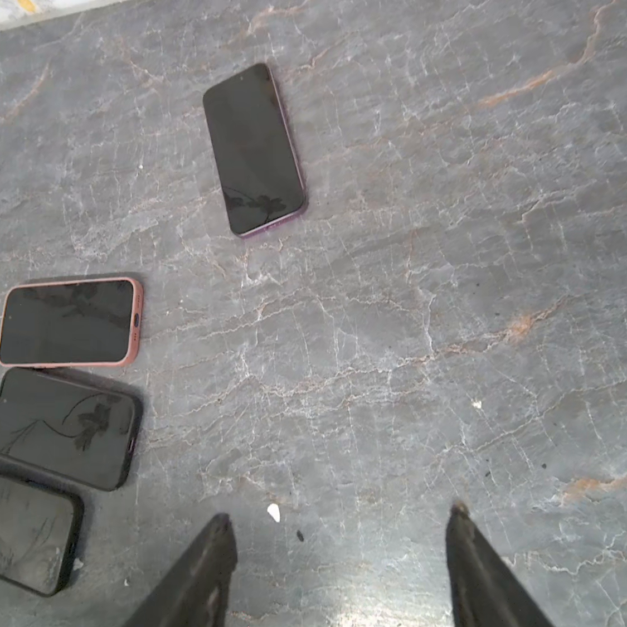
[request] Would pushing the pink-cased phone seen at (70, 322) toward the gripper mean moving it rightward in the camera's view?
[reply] Yes.
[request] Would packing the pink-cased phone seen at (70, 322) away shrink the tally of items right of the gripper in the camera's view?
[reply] No.
